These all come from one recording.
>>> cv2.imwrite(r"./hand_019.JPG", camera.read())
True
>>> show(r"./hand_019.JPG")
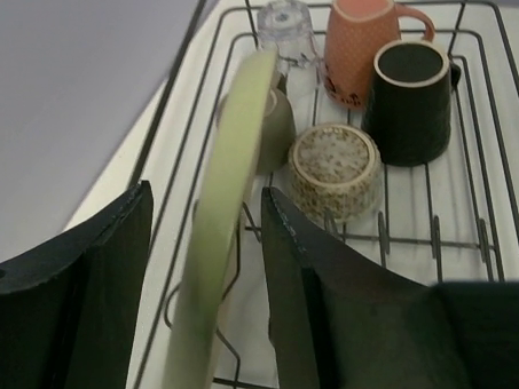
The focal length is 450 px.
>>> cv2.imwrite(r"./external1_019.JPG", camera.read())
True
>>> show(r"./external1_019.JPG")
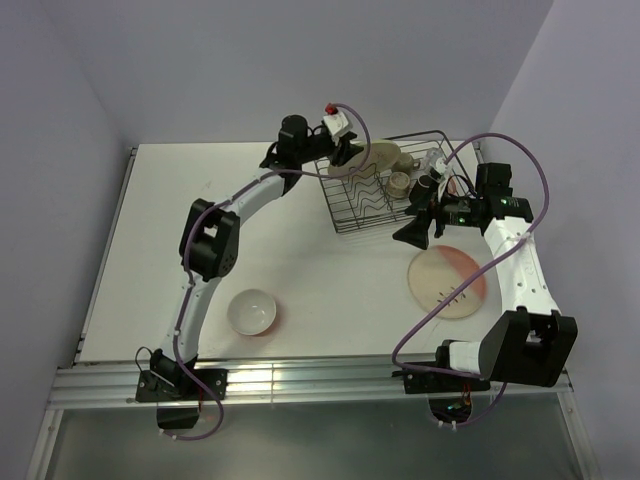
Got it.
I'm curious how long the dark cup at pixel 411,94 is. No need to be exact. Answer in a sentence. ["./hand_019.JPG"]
From one end to the other, the dark cup at pixel 411,94 is roughly 97 mm.
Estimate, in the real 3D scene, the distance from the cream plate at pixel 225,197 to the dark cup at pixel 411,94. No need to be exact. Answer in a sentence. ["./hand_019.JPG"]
The distance from the cream plate at pixel 225,197 to the dark cup at pixel 411,94 is 207 mm.
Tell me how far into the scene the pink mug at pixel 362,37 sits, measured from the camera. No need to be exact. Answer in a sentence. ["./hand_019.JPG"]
From the lens, the pink mug at pixel 362,37 is about 346 mm away.
